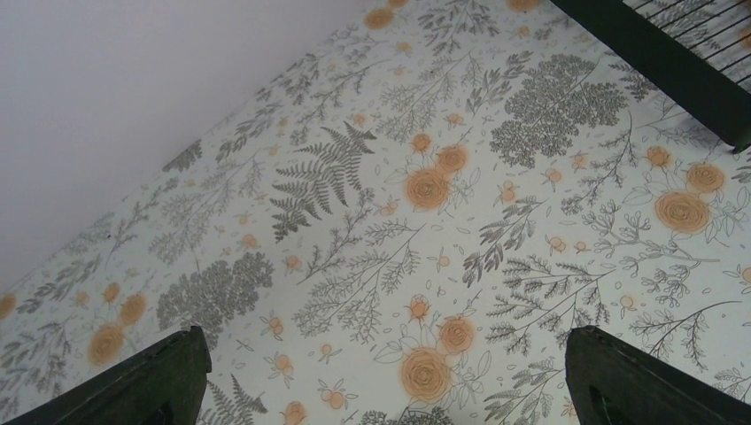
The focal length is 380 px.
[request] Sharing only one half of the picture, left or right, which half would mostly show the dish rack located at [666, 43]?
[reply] right
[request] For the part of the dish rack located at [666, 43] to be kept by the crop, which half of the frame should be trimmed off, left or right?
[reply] left
